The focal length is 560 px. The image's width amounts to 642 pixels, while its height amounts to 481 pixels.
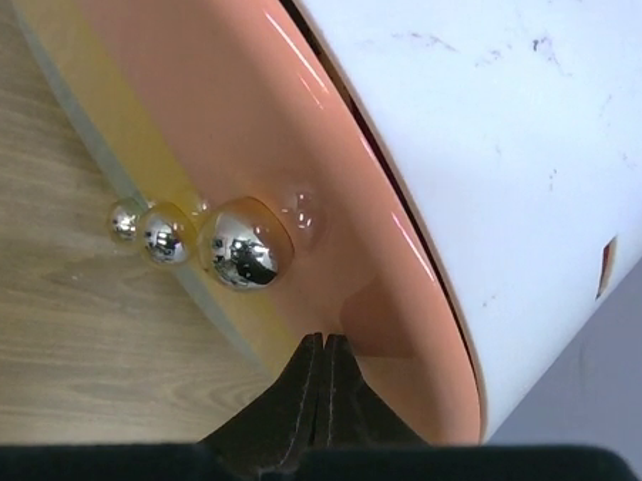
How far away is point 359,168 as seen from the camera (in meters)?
0.102

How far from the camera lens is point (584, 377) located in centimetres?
39.9

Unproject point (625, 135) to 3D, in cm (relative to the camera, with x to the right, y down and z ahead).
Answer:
(7.6, -2.6, 13.7)

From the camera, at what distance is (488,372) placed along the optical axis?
122 mm

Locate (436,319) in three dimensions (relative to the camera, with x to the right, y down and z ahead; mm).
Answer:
(23, 16, 111)

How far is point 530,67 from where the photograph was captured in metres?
0.117

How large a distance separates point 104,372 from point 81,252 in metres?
0.070

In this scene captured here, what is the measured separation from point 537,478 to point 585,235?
0.383ft

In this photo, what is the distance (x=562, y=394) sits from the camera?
1.345 feet

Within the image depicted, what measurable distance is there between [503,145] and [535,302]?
3.9 cm

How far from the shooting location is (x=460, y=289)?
0.112m

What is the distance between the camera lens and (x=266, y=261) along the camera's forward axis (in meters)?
0.129

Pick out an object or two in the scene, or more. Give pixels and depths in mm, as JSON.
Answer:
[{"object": "shiny knobs", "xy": [242, 245], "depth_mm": 128}]

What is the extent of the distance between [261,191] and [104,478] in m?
0.101

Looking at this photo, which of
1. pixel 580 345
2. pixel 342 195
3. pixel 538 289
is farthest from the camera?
pixel 580 345

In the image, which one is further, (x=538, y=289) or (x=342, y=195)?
(x=538, y=289)

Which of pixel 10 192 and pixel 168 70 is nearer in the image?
pixel 168 70

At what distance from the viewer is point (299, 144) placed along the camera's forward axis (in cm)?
10.5
